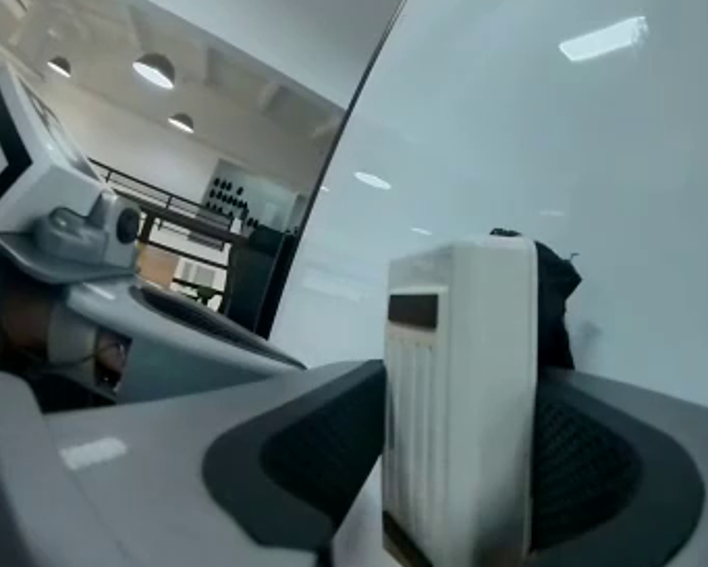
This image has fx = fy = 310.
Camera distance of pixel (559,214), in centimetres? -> ~12.9 centimetres.
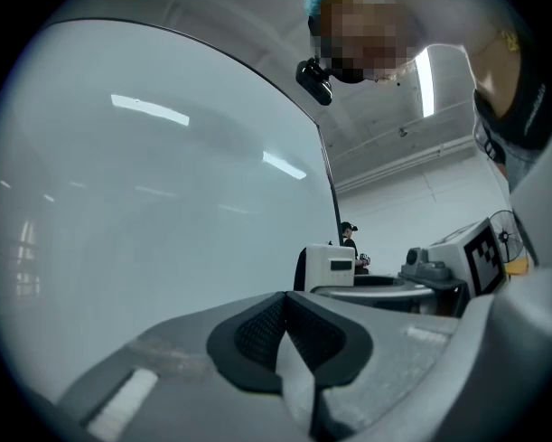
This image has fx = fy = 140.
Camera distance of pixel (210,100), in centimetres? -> ~18.0 centimetres.
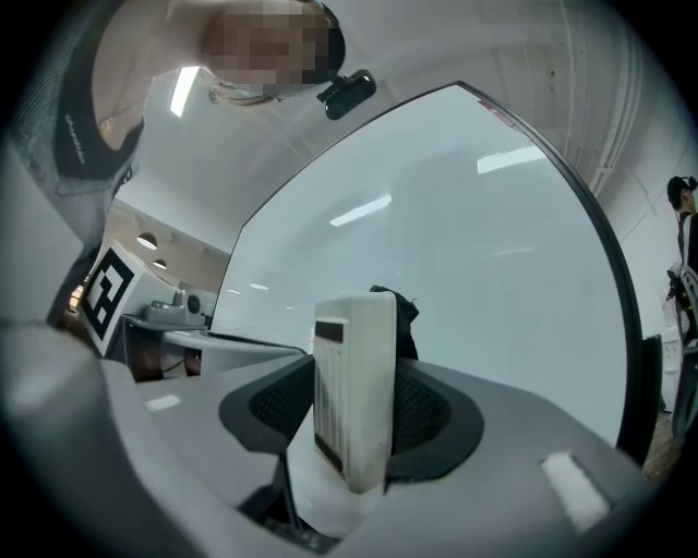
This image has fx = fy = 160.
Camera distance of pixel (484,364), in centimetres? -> ~10.6 centimetres.
